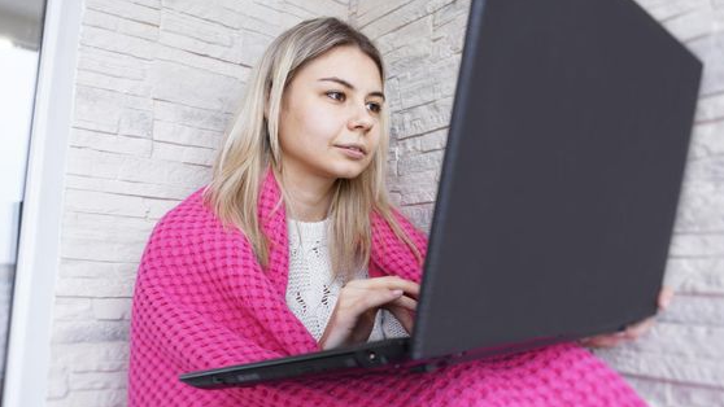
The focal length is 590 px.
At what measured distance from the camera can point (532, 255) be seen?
0.49 m

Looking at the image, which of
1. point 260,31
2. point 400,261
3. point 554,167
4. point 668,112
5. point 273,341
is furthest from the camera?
point 260,31

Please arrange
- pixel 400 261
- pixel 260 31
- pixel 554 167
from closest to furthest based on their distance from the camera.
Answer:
pixel 554 167 < pixel 400 261 < pixel 260 31

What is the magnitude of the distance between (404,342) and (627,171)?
32 centimetres

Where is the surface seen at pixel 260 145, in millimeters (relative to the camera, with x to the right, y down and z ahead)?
(-186, -106, 1085)

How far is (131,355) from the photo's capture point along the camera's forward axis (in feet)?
3.02

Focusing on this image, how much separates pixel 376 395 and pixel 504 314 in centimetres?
23

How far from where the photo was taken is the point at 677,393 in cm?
71

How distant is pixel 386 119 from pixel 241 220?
1.20 feet

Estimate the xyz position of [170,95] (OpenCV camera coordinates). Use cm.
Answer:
(-37, -21, 114)

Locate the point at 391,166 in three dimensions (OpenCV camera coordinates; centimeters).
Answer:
(6, -8, 123)

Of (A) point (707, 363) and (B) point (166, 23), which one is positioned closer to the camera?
(A) point (707, 363)

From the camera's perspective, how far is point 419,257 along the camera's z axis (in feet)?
3.50

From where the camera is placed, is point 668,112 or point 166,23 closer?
point 668,112

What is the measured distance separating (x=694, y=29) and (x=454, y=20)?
47 centimetres

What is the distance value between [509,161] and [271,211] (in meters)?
0.60

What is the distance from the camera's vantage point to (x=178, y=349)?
790 mm

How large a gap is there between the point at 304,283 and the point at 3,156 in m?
0.55

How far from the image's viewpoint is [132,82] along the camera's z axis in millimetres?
1096

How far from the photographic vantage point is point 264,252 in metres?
0.96

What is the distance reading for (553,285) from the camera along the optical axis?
1.69 feet

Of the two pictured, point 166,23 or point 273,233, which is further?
point 166,23

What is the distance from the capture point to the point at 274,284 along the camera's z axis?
3.10ft
